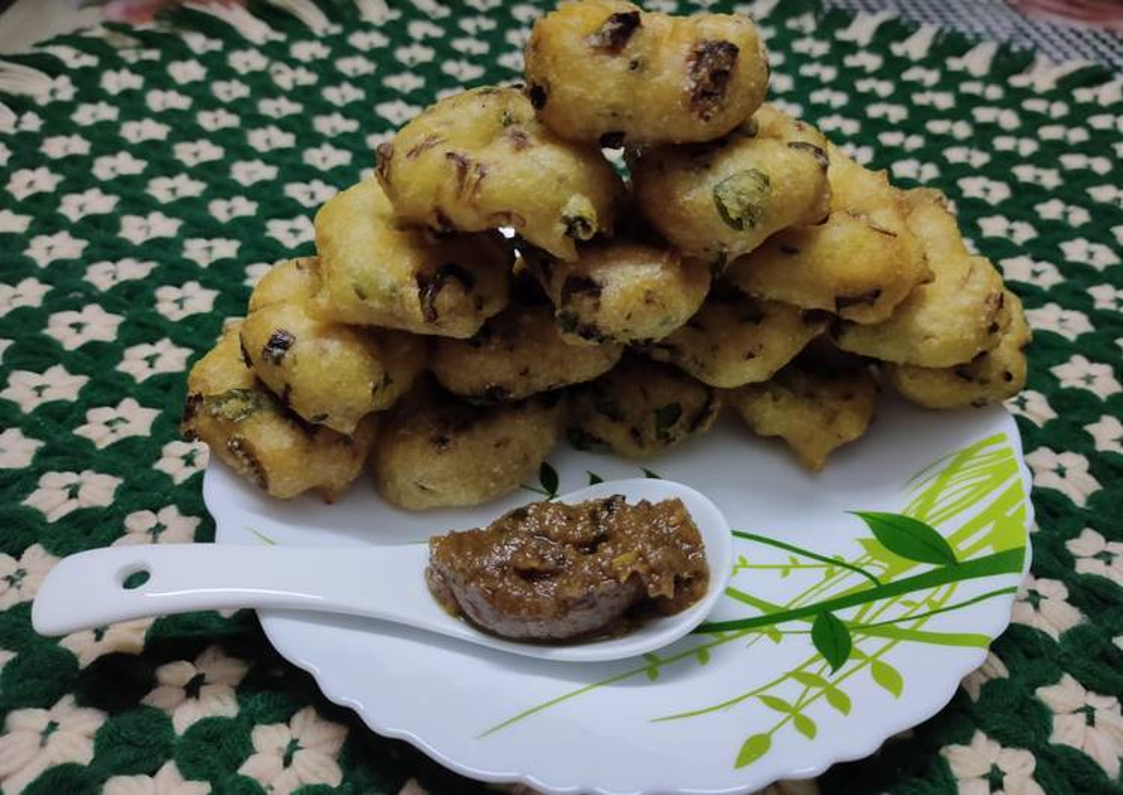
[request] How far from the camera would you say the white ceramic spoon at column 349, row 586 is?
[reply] 31.7 cm.
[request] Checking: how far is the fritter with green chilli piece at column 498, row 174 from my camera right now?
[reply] 30.9 cm.
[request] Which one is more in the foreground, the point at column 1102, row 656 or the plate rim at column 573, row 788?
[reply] The plate rim at column 573, row 788.
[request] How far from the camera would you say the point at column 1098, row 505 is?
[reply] 36.8 cm.
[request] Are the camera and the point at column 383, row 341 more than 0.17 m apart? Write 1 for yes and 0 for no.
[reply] 1
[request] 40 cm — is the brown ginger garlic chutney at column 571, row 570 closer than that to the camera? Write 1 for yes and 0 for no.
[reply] 1
